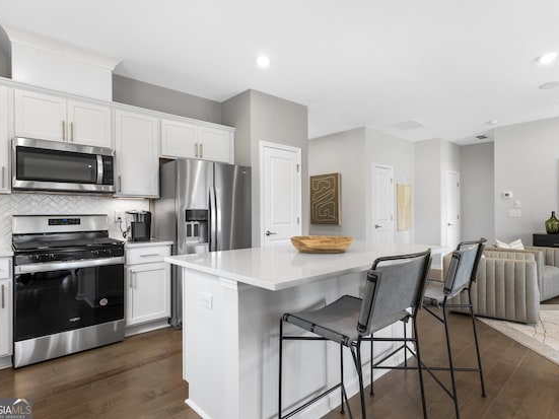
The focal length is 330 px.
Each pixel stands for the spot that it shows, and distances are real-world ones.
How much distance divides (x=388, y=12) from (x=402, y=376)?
107 inches

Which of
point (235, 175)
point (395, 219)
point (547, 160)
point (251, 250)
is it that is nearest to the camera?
point (251, 250)

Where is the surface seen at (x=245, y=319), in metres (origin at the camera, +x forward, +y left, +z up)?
(1.57, 0.16, -0.52)

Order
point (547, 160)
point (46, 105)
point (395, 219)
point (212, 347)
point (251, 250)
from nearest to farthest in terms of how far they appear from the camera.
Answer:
point (212, 347) < point (251, 250) < point (46, 105) < point (547, 160) < point (395, 219)

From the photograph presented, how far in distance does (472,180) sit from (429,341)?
220 inches

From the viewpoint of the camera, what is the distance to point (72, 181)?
303cm

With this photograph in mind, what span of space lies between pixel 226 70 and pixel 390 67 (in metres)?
1.74

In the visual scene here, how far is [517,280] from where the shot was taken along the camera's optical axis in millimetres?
3203

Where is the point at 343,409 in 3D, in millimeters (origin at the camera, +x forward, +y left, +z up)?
(1927, -381, -1184)

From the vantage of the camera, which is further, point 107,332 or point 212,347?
point 107,332

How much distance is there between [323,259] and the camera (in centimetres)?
186

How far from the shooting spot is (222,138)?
4127 mm

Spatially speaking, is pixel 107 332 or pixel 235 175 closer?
pixel 107 332

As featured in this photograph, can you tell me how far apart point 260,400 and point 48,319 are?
207 cm

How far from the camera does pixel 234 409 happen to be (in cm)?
158

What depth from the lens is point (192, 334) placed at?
194 cm

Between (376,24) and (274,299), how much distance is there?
2.35 m

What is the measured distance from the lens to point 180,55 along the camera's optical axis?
10.6 ft

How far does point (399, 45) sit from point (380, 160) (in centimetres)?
333

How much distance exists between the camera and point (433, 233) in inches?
261

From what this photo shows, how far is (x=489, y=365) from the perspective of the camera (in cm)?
241

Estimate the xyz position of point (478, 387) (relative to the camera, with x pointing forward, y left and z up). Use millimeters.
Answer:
(2124, -1325, -1182)
